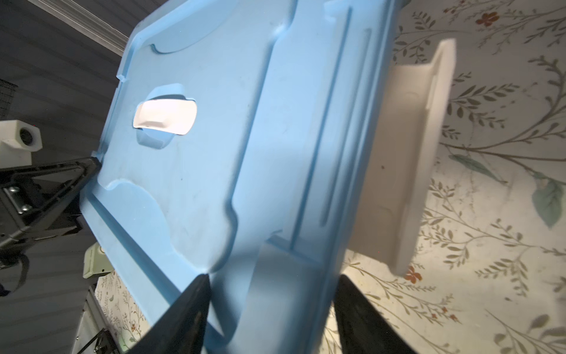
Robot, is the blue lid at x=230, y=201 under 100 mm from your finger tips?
yep
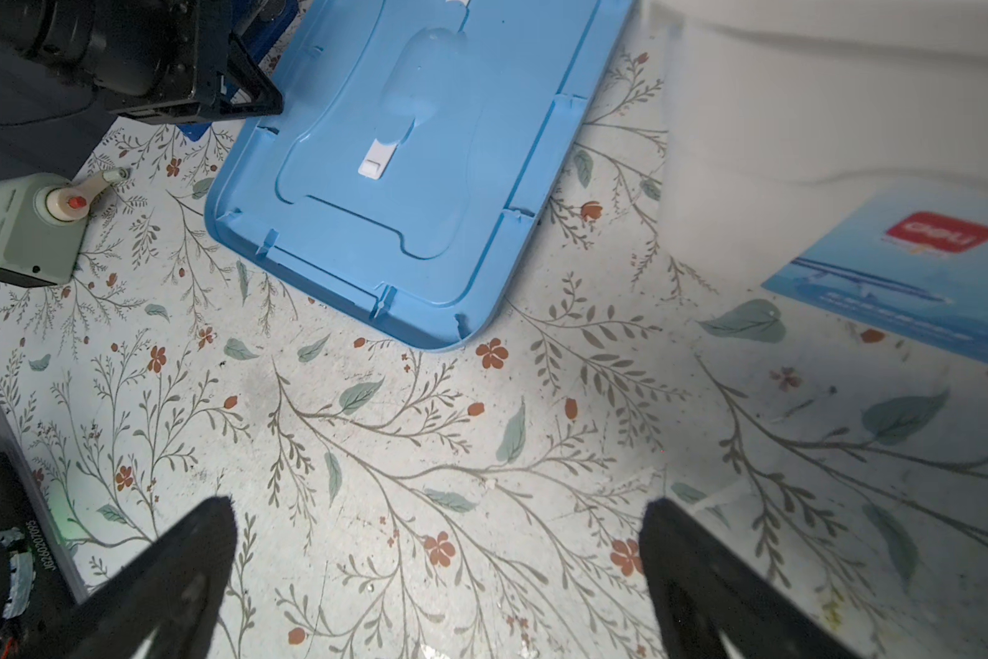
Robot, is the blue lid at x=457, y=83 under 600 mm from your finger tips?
yep
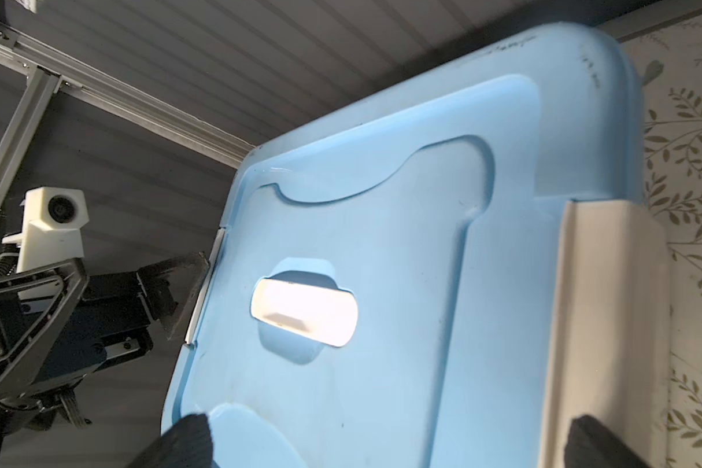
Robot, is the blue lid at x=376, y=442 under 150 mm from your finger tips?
yep
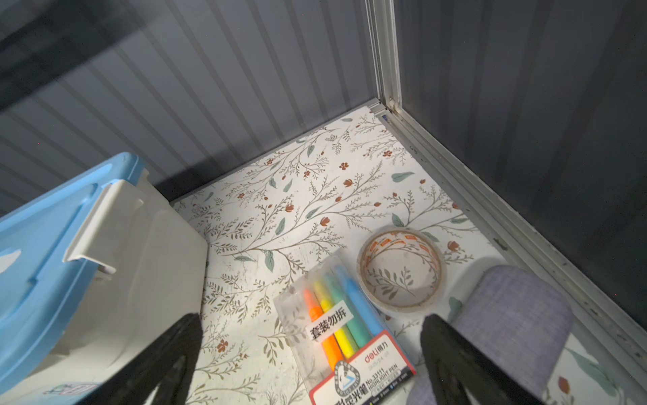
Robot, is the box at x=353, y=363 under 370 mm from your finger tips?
yep
